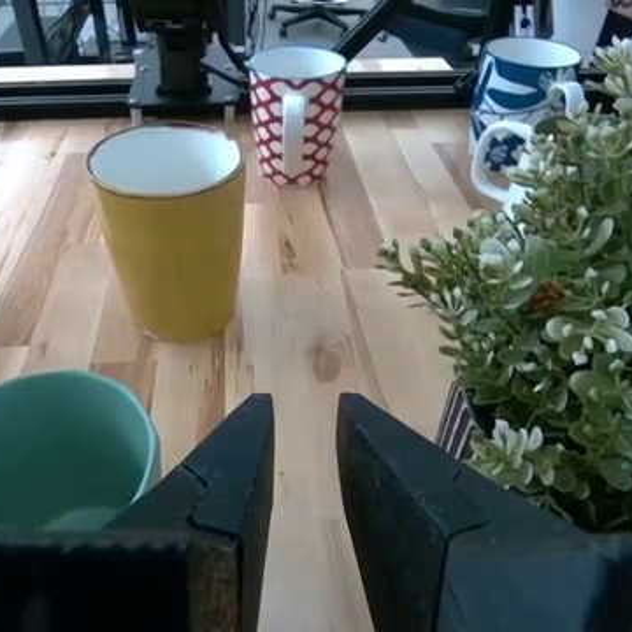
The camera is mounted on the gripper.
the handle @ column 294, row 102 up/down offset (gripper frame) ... 6.5 cm up
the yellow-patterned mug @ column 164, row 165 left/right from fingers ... 7.0 cm left
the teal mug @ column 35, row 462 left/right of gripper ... left
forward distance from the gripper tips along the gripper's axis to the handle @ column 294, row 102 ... 39.2 cm
